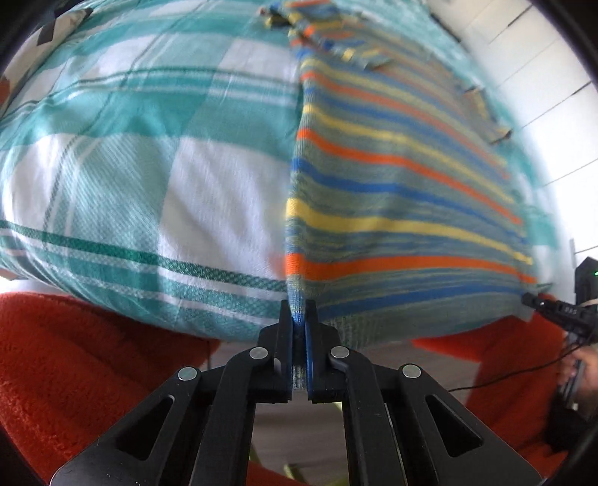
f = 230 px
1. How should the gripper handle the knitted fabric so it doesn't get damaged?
Pinch it gently and move it slowly so the knit doesn't snag or stretch.
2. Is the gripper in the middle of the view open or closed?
Closed or nearly closed
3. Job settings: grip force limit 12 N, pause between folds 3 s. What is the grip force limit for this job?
The grip force limit is 12 N.
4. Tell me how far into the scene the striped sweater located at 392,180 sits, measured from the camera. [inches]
5.9 inches
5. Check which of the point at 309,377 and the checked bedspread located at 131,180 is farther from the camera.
The checked bedspread located at 131,180
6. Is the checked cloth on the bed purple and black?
No, the checked cloth is teal and white.
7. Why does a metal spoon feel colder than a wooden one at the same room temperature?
Metal conducts heat away from your hand faster than wood does.
